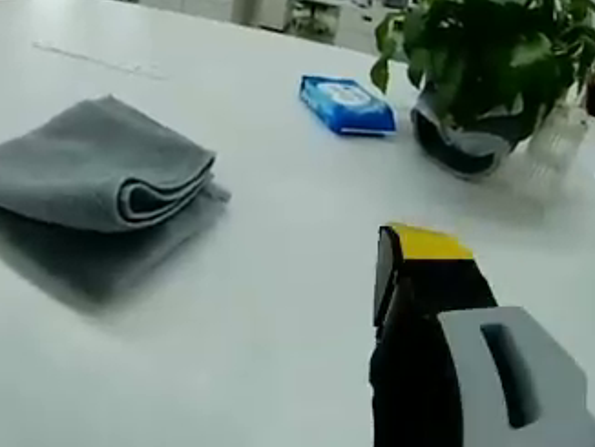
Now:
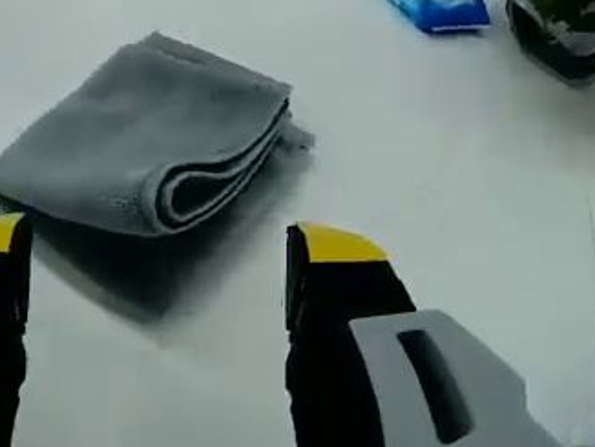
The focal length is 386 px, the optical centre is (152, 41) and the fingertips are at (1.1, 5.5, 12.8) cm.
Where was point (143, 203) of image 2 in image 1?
[106, 200]
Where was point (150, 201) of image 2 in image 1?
[112, 198]
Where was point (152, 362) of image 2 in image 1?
[95, 343]
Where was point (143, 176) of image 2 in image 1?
[105, 181]
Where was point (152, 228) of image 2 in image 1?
[113, 221]
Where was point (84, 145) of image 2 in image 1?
[45, 166]
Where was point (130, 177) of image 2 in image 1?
[93, 183]
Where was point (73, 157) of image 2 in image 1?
[37, 173]
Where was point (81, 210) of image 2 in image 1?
[45, 209]
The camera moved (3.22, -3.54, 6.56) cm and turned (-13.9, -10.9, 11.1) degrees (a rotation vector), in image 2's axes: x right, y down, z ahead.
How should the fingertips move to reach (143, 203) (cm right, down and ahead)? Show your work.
Same point in image 1: (106, 200)
Lens distortion: small
Without the rotation = (106, 200) rotated by (13.9, 10.9, -11.1) degrees = (201, 98)
Parallax in y = 98 - 203 = -105 px
Pixels from centre = 98 - 41 = 57 px
Depth = (focal length * move down - pixels from centre * move ahead) / parallax = (386 * (-3.54) - 57 * 6.56) / (-105) = (-1366.44 - 373.92) / (-105) = -1740.36 / (-105) = 16.6 cm
Right of the camera ≈ -0.4 cm
Down from the camera ≈ 7.4 cm
Offset = (right, down, depth) - fingertips = (-0.4, 7.4, 16.6) - (1.1, 5.5, 12.8) = (-1.5, 1.9, 3.8) cm
Would closing now pinch that exact spot? no
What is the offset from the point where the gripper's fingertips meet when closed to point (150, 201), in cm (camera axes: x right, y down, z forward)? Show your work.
Same point in image 1: (112, 198)
Lens distortion: small
Without the rotation = (112, 198) rotated by (13.9, 10.9, -11.1) degrees = (206, 95)
Parallax in y = 95 - 201 = -106 px
Pixels from centre = 95 - 41 = 54 px
Depth = (focal length * move down - pixels from centre * move ahead) / parallax = (386 * (-3.54) - 54 * 6.56) / (-106) = (-1366.44 - 354.24) / (-106) = -1720.68 / (-106) = 16.2 cm
Right of the camera ≈ -0.1 cm
Down from the camera ≈ 7.1 cm
Offset = (right, down, depth) - fingertips = (-0.1, 7.1, 16.2) - (1.1, 5.5, 12.8) = (-1.2, 1.6, 3.4) cm
Would closing now pinch that exact spot? no
